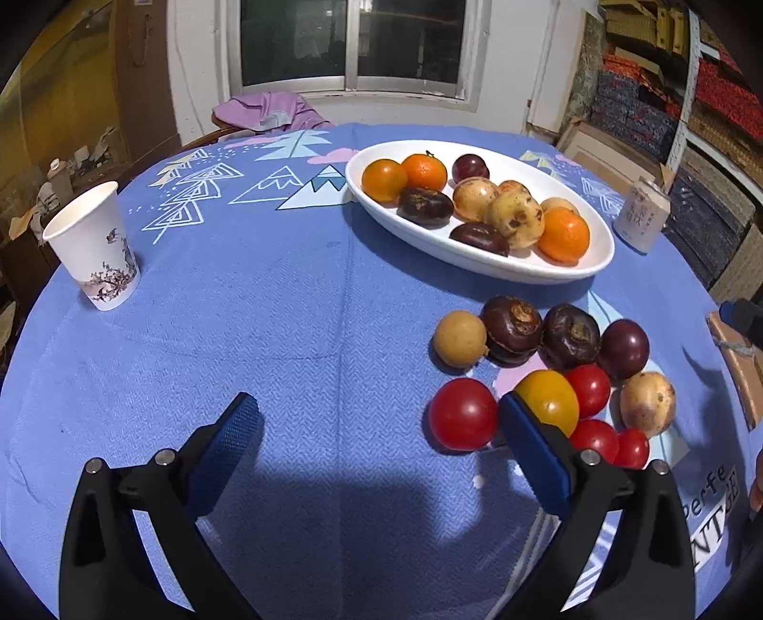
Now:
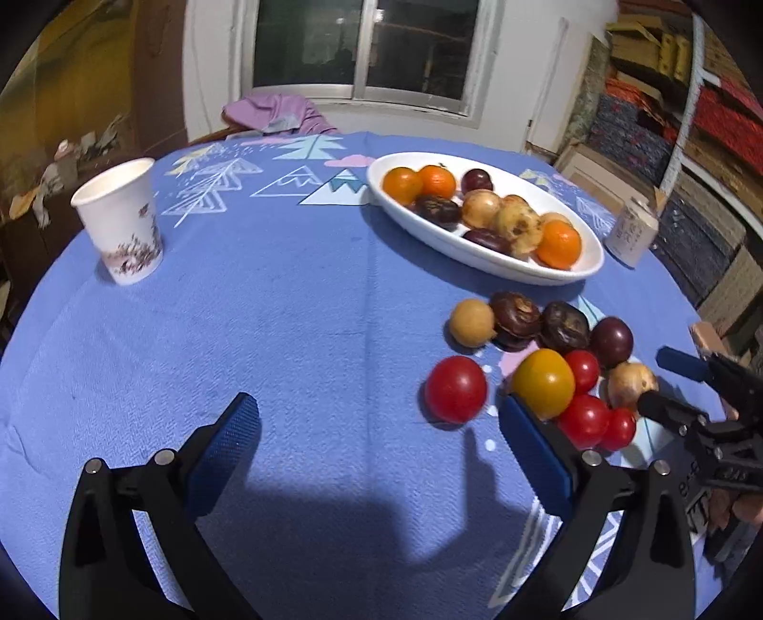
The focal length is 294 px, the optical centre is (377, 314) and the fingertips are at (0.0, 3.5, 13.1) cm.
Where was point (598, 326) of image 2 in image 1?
[609, 330]
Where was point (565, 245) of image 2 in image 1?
[571, 236]
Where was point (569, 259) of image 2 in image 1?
[576, 252]
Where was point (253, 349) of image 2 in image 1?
[221, 378]
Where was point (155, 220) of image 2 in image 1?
[127, 242]
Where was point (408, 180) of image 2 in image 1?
[390, 174]
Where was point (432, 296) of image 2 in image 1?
[417, 306]
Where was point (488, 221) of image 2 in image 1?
[481, 213]
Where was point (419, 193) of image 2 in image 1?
[403, 186]
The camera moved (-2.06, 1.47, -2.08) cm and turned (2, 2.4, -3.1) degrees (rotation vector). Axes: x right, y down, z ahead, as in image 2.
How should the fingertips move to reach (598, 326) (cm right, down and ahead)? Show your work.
In image 1: (609, 330)
Lens distortion: too large to triangulate
Estimated depth ≈ 16.6 cm
Right of the camera ≈ 15.8 cm
Down from the camera ≈ 0.9 cm
Offset = (right, down, depth) - fingertips = (15.8, 0.9, 16.6) - (0.0, 3.5, 13.1) = (15.8, -2.6, 3.5) cm
Is that point where the fingertips would close? no
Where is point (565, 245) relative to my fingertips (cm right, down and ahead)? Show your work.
In image 1: (571, 236)
Lens distortion: too large to triangulate
Estimated depth ≈ 20.9 cm
Right of the camera ≈ 16.2 cm
Down from the camera ≈ -5.9 cm
Offset = (right, down, depth) - fingertips = (16.2, -5.9, 20.9) - (0.0, 3.5, 13.1) = (16.2, -9.4, 7.8) cm
Is that point where the fingertips would close? no
